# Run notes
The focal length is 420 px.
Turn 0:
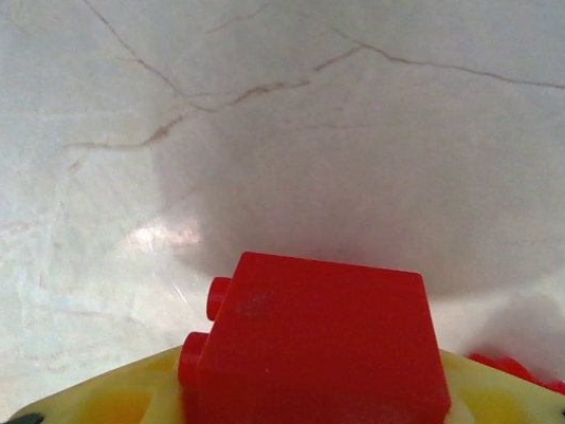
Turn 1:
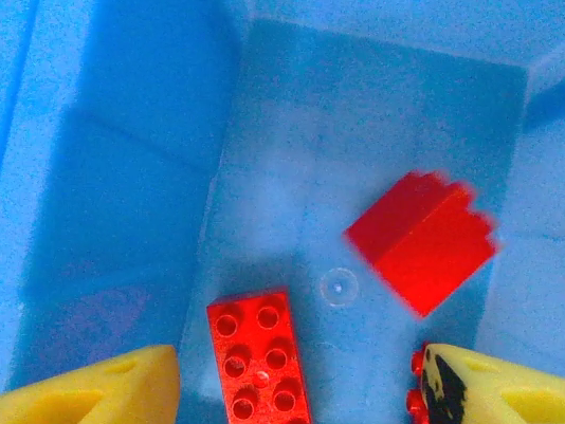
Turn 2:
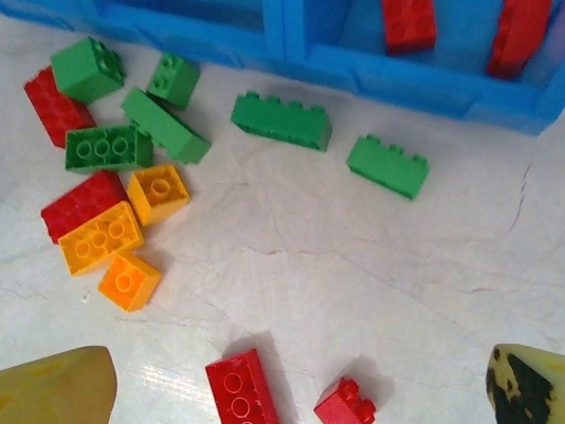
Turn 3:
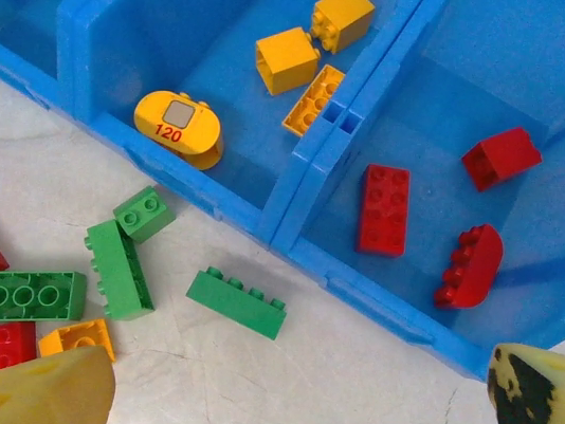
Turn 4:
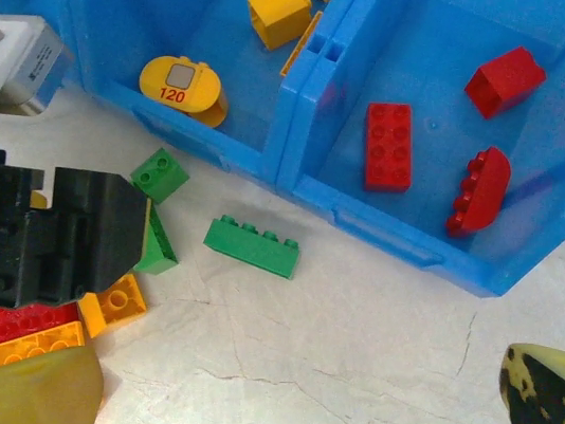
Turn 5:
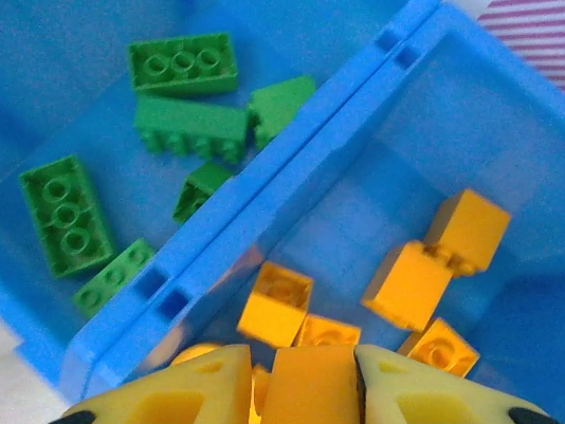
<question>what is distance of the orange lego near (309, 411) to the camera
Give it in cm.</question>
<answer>8 cm, roughly.</answer>
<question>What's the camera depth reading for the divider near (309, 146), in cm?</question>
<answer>The depth is 16 cm.</answer>
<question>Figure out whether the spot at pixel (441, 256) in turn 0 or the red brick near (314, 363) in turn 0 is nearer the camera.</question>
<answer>It's the red brick near (314, 363) in turn 0.</answer>
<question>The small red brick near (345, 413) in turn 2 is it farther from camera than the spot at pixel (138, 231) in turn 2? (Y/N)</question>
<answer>N</answer>
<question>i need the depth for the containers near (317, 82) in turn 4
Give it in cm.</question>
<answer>Close to 22 cm.</answer>
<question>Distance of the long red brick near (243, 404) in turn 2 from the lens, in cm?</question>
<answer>The camera is 27 cm from the long red brick near (243, 404) in turn 2.</answer>
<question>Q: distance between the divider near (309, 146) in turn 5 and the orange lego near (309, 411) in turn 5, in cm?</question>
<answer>approx 10 cm</answer>
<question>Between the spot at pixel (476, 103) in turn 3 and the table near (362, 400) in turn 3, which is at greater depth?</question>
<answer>The spot at pixel (476, 103) in turn 3 sits farther back.</answer>
